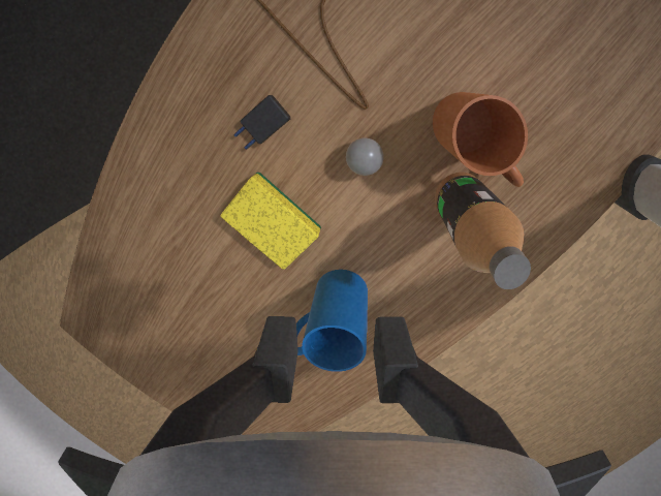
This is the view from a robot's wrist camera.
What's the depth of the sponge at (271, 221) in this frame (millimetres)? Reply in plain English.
387 mm from the camera.
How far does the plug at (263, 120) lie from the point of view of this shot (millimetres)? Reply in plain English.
Its depth is about 347 mm.
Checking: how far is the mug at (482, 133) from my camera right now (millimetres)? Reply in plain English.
338 mm from the camera.
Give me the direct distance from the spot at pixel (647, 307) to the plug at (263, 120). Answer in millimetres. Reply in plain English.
That's roughly 2303 mm.
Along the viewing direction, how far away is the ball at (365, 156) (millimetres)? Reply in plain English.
331 mm, roughly.
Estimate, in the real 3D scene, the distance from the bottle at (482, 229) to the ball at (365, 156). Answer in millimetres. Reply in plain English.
About 138 mm, straight-line.
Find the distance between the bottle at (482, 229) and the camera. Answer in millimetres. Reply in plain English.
Looks like 255 mm.
